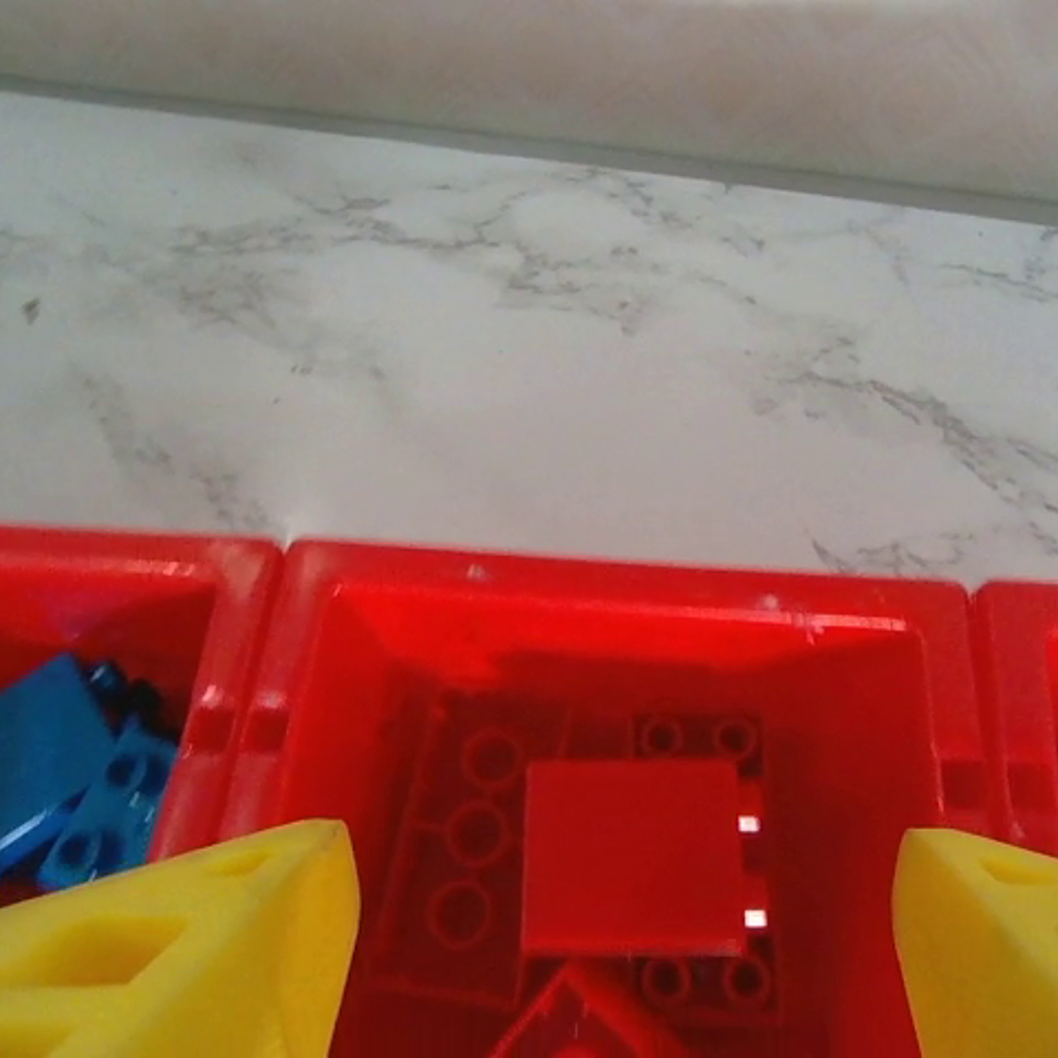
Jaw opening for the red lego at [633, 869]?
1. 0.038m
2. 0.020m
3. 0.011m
1
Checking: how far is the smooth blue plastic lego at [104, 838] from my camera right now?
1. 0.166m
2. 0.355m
1
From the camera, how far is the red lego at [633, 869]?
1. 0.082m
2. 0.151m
2
